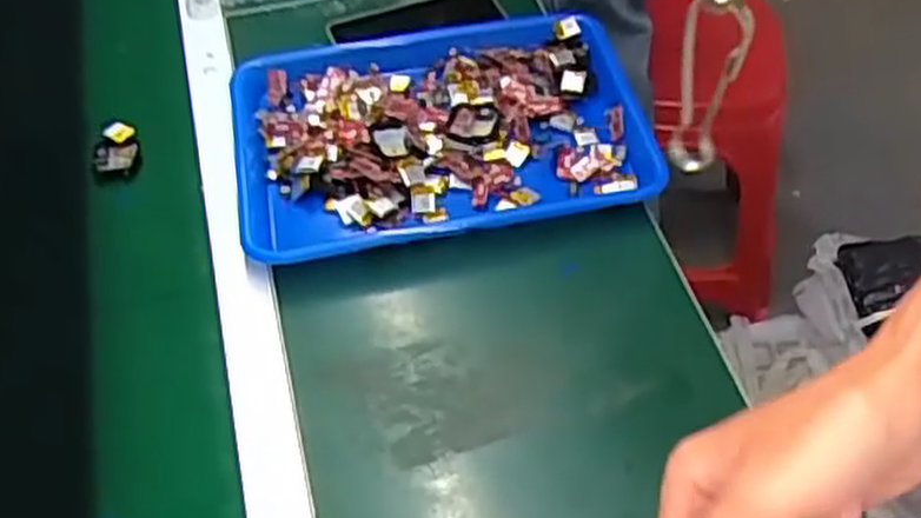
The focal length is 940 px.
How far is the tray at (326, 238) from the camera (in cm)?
78.9
